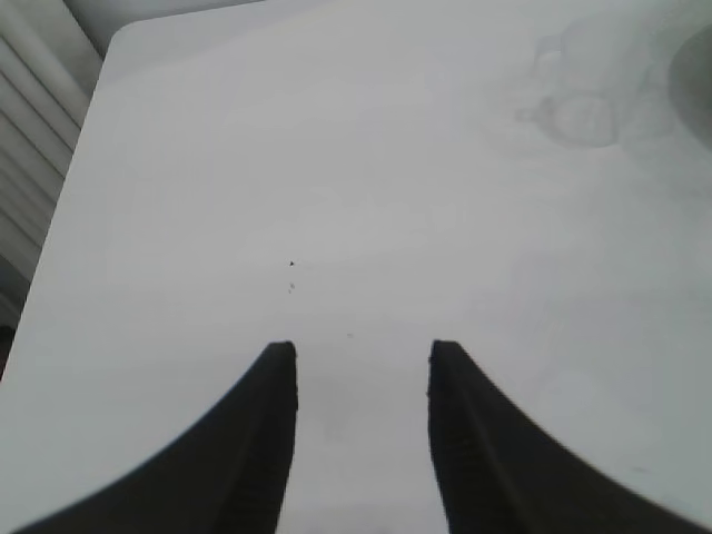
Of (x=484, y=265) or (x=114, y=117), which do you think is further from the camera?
(x=114, y=117)

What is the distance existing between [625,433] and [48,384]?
0.36 metres

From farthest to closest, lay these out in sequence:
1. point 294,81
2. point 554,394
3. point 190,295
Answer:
point 294,81, point 190,295, point 554,394

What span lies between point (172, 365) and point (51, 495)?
98 millimetres

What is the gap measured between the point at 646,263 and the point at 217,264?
0.971 feet

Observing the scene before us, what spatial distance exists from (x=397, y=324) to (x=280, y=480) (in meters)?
0.27

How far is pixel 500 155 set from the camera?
1.480 ft

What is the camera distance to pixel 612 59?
499mm

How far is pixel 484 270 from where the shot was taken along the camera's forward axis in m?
0.39

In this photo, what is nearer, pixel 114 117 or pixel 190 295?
pixel 190 295

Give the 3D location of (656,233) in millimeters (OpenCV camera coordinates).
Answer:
(197, -13, 389)

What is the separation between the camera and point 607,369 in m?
0.34

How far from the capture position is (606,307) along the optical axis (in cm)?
36.2

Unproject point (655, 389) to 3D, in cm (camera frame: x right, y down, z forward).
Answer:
(16.5, 7.8, 32.7)

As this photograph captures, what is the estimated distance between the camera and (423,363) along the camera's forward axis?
0.36m

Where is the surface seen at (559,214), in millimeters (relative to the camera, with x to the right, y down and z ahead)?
(139, -27, 410)

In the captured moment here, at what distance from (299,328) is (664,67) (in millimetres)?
373

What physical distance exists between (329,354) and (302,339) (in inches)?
0.87

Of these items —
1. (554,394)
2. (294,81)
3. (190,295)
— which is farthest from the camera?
(294,81)

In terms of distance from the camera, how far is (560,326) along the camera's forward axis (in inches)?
14.14

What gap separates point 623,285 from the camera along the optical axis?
36.9cm

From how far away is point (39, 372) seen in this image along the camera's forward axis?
0.39 meters
